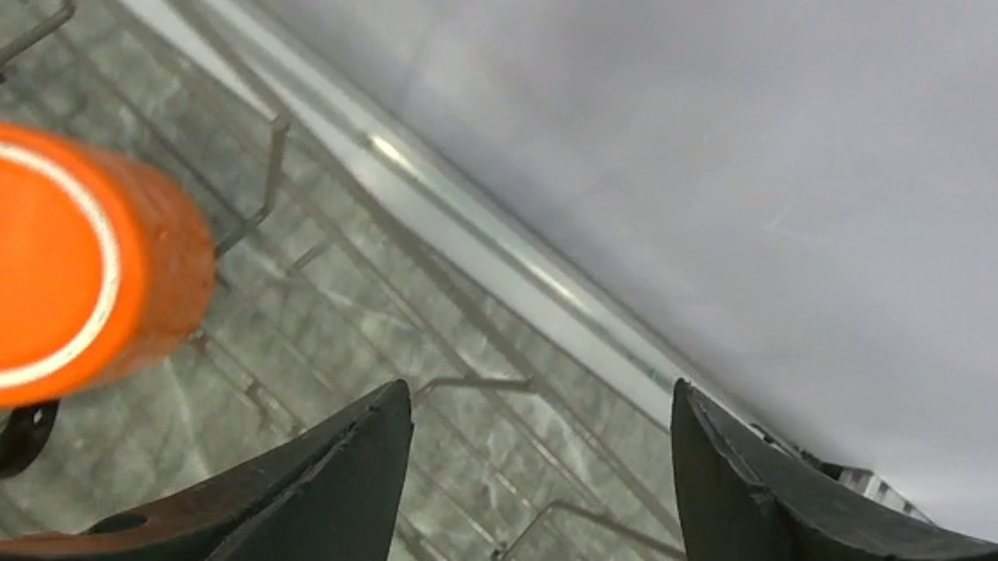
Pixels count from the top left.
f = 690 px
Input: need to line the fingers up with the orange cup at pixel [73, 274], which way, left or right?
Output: left
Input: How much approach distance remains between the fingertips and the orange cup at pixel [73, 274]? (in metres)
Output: 0.05 metres
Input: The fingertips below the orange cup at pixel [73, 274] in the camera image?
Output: yes
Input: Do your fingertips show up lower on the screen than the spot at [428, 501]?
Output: no
